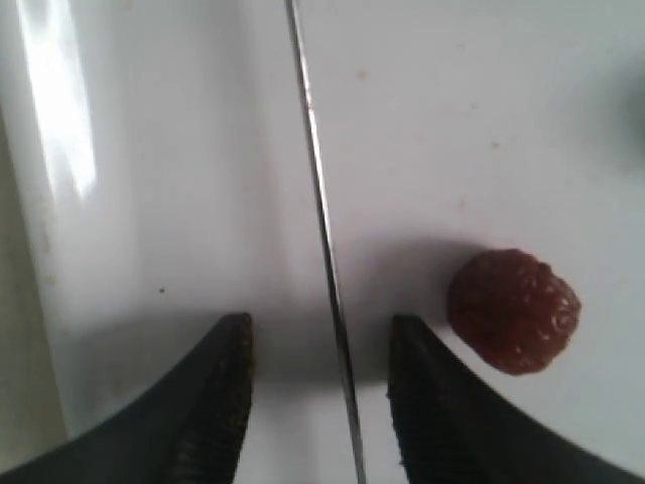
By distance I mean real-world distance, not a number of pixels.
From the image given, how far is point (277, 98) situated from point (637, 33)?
77mm

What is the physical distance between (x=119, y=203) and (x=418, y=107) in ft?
0.228

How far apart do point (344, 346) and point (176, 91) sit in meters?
0.072

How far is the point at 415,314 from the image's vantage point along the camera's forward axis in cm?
12.3

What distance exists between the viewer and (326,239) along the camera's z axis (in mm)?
117

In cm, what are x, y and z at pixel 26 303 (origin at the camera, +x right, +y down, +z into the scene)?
(-7.0, 2.0, 11.9)

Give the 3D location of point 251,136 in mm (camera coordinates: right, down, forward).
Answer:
(-15, -18, 109)

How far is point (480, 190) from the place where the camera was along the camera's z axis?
0.376 feet

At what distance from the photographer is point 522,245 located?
0.119 metres

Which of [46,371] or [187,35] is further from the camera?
[46,371]

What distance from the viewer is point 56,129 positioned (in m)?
0.102

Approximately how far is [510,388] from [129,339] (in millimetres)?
98

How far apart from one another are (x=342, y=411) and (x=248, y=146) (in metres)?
0.073

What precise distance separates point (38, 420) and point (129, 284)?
0.047 meters

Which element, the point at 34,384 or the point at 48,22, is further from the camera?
the point at 34,384

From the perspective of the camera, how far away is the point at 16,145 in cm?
10.1

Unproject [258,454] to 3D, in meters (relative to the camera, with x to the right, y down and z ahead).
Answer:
(-0.017, 0.063, 0.134)

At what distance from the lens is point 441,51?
4.15 inches

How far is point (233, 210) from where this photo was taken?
0.113 meters

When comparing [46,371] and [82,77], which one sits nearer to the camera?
[82,77]

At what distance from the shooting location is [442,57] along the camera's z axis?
0.106 m
